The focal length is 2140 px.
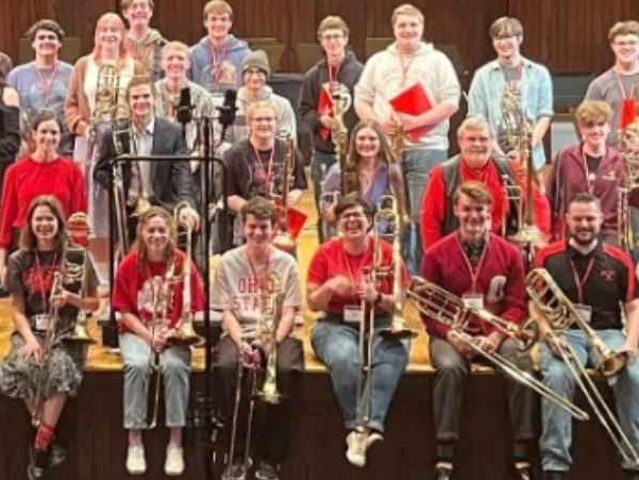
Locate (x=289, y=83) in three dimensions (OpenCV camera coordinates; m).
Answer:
(-0.18, -0.94, 12.96)

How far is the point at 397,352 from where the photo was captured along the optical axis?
8703mm

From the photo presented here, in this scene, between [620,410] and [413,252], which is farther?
[413,252]

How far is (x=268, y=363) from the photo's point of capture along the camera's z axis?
8.65 metres

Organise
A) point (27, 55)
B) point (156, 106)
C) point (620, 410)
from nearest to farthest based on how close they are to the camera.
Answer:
point (620, 410) → point (156, 106) → point (27, 55)

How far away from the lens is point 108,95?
419 inches

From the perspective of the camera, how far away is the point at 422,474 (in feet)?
29.3

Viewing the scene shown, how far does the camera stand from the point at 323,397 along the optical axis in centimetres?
884

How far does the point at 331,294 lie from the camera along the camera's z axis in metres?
8.78

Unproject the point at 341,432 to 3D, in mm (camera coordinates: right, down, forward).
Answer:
(93, 801, 8908)

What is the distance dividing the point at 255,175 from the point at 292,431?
5.71 feet

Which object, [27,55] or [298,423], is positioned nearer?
[298,423]

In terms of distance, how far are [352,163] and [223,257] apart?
53.4 inches

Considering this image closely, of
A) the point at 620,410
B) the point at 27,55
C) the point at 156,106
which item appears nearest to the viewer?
the point at 620,410

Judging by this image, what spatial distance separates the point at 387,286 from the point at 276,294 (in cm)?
46

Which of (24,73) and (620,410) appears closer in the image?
(620,410)

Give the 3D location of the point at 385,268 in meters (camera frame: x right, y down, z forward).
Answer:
(0.27, 0.12, 8.86)

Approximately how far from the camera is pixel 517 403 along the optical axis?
8.66m

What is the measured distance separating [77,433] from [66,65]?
272cm

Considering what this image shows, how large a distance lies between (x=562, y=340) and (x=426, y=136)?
237 cm

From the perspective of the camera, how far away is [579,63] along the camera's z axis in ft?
51.8

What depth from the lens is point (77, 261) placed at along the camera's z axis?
8813 mm

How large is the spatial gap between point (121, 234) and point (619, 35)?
8.96 ft
